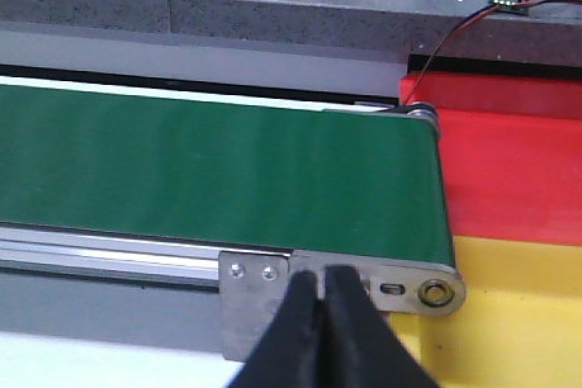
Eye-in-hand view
Query: Is the red tray at (575,170) supposed to come closer to the camera or go farther from the camera to get to the yellow tray at (575,340)?
[1] closer [2] farther
Result: 1
Query: Judging by the image, which way, down or up, should the red tray at (575,170) go to reach the yellow tray at (575,340)?
[1] down [2] up
Result: 1
Query: What lateral direction should the gripper take to approach the red tray at (575,170)?
[1] left [2] right
Result: 2
Query: Keeping the gripper fixed, which way in the image must the yellow tray at (575,340) be moved to line up with it: left or right?
[1] left [2] right
Result: 1
